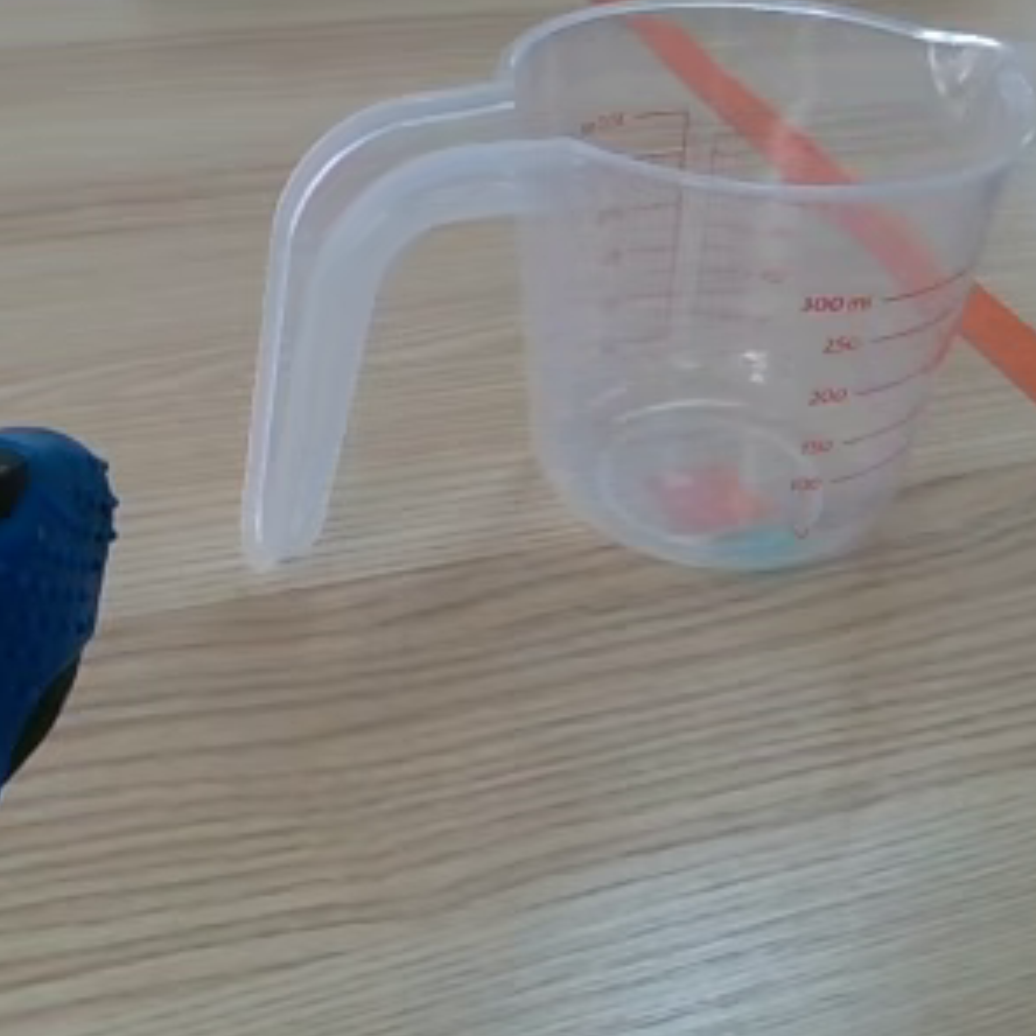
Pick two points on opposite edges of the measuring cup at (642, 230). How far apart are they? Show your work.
Actual size ≈ 10.8 cm
Edge pixels: (640, 550), (644, 1)
Apparent size = sqrt((644 - 640)^2 + (550 - 1)^2) = 549 px
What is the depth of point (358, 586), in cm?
26.6
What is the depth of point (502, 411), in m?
0.32
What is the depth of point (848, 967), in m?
0.20
